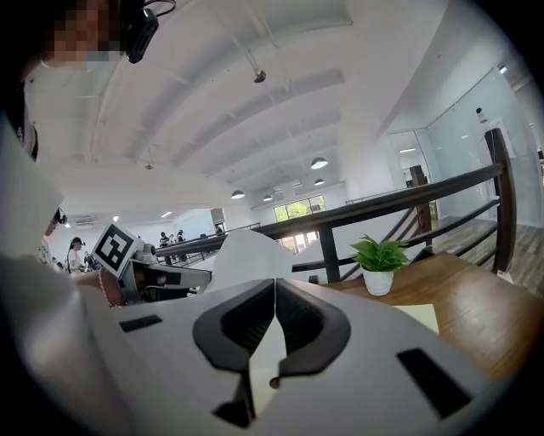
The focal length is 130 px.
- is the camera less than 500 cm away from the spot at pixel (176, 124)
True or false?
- True
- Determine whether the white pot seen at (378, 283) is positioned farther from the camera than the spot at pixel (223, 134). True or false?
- False
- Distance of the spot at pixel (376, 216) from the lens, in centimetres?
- Approximately 44.3 cm
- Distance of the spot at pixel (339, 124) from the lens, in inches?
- Approximately 132.4 in
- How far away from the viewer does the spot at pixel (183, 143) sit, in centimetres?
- Approximately 291.0 cm
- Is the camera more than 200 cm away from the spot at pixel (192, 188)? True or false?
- True
